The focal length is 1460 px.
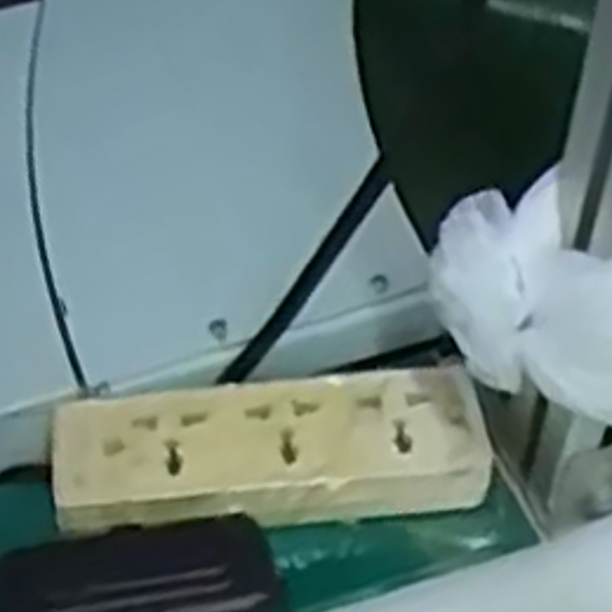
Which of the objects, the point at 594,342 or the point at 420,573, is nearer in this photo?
the point at 594,342

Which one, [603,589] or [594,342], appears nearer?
[594,342]

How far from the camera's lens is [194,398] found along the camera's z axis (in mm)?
585

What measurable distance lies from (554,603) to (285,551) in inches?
4.24

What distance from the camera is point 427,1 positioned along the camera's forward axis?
76.1 cm

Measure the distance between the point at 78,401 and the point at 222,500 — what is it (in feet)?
0.240

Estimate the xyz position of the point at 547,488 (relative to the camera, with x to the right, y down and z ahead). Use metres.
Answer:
(0.093, 0.071, 0.569)

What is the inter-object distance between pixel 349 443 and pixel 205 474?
57mm

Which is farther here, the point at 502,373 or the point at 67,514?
the point at 67,514

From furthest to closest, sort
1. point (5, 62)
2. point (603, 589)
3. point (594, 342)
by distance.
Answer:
point (5, 62), point (603, 589), point (594, 342)

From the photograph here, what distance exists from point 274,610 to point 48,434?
0.388ft

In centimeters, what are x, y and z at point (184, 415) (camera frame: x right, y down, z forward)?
(-4.8, 4.4, 57.8)

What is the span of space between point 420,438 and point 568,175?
143mm

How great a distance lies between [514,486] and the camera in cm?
58.6

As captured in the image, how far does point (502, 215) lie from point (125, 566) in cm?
18.8

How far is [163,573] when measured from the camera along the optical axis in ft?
1.743

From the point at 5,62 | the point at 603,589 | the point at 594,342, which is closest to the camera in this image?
the point at 594,342

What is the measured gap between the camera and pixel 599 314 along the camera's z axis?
47.5 centimetres

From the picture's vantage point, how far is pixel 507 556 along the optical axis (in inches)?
21.94

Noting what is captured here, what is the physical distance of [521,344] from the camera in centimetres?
49.1

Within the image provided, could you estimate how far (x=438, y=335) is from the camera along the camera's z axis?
0.639m

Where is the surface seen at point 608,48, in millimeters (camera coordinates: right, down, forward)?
(87, -74, 432)

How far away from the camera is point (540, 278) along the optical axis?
1.597ft
